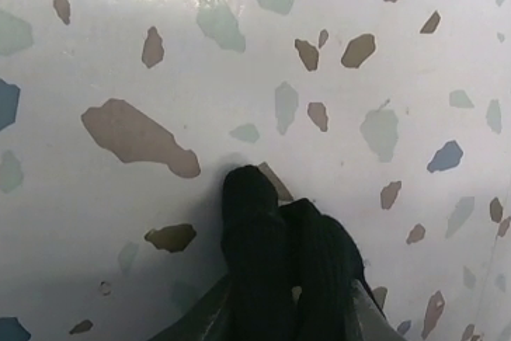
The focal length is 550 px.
[request] How far are the pincers' tips from the underwear located at x=287, y=324, in centimeters?
[reply] 2.3 cm
